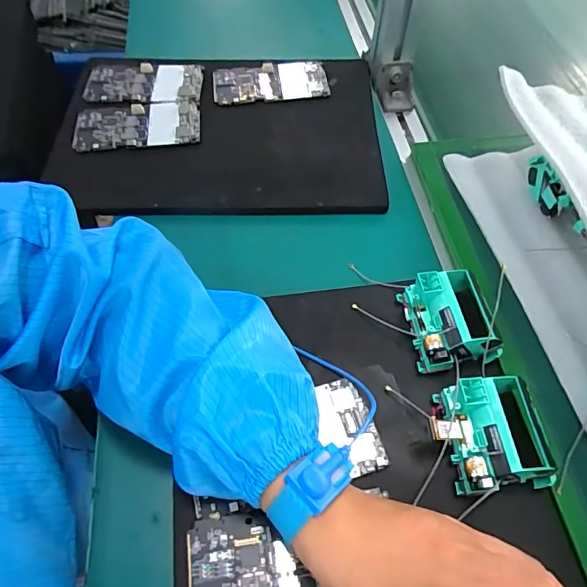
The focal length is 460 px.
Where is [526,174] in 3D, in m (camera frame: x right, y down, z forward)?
(0.221, -0.112, 0.435)

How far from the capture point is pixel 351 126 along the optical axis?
1.603ft

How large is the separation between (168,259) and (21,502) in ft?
0.540

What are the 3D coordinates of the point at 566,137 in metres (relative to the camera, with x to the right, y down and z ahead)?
(0.238, -0.136, 0.401)

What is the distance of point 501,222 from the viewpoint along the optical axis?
1.358 ft

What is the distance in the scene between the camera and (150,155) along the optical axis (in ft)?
1.553

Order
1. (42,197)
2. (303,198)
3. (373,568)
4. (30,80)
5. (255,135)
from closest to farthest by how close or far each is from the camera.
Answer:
(373,568), (42,197), (303,198), (255,135), (30,80)

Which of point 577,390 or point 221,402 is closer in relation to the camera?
point 221,402

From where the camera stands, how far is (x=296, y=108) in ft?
1.699

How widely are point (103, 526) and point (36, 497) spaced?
0.060 m

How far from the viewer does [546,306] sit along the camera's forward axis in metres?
0.367

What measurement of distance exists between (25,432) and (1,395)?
0.095ft

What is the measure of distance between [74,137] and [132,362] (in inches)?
12.53

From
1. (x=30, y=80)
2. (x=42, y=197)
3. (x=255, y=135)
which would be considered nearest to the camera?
(x=42, y=197)

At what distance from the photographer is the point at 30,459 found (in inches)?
10.22

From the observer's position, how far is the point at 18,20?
66.0 centimetres

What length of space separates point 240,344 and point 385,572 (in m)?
0.141

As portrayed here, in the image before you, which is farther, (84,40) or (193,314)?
(84,40)

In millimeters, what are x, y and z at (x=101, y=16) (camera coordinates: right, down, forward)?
(-326, -469, 779)

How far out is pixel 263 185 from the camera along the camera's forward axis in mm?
457

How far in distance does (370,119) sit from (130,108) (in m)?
0.260

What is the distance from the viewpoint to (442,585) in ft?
0.711

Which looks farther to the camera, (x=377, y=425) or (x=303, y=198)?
(x=303, y=198)
